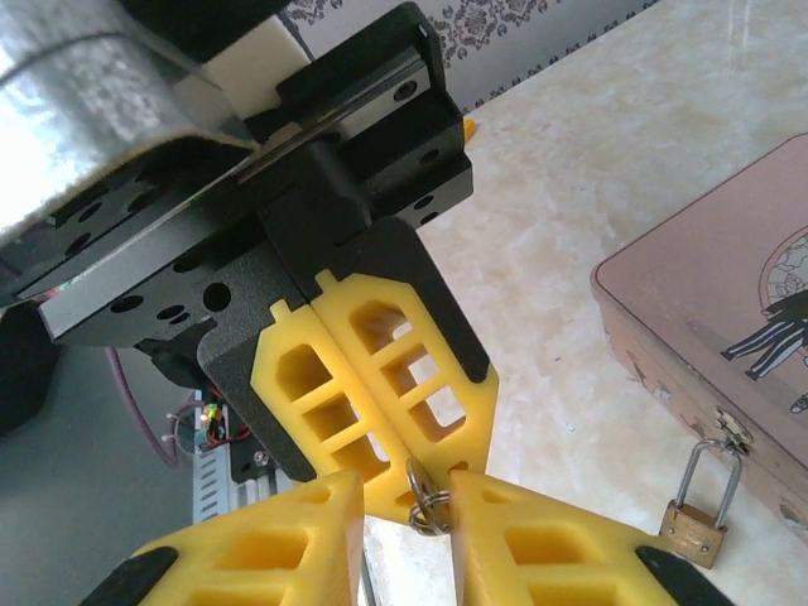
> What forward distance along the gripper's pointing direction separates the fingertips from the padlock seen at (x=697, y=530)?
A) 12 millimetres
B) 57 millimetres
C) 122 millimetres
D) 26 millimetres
C
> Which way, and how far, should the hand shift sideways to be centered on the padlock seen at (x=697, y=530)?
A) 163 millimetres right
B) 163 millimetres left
A
